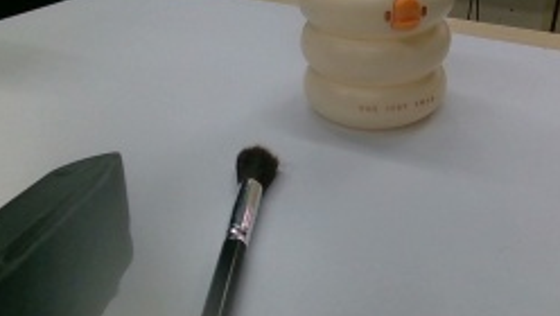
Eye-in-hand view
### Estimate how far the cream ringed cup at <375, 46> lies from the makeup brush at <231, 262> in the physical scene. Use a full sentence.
The cream ringed cup at <375, 46> lies at a distance from the makeup brush at <231, 262> of about 15.8 centimeters.

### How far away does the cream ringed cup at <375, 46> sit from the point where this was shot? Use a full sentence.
Seen from the camera, the cream ringed cup at <375, 46> lies at a depth of 29.9 centimeters.

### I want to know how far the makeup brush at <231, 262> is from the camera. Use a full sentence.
The camera is separated from the makeup brush at <231, 262> by 23.4 centimeters.

